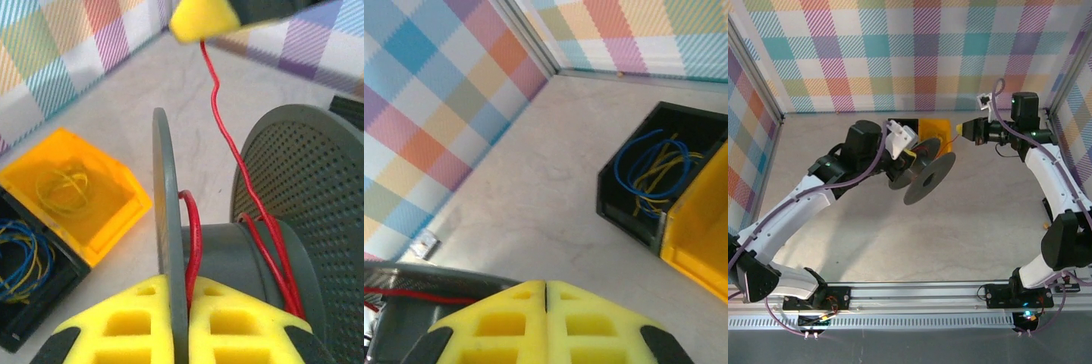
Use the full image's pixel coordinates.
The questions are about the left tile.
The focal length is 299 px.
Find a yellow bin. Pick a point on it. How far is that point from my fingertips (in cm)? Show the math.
Where the fingertips would meet: at (182, 295), depth ~ 9.3 cm
Yellow bin: at (123, 214), depth ~ 40.7 cm
Ahead = object depth - fingertip depth = 40.7 - 9.3 = 31.4 cm
Right of the fingertips ~ -7.7 cm
Down from the fingertips ~ 0.7 cm
Distance = sqrt(ahead**2 + right**2 + down**2) = sqrt(31.4**2 + (-7.7)**2 + 0.7**2) = 32.3 cm
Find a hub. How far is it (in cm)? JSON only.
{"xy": [226, 254], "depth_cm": 13.8}
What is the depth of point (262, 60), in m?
0.728
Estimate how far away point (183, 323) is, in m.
0.065
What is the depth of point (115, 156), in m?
0.517
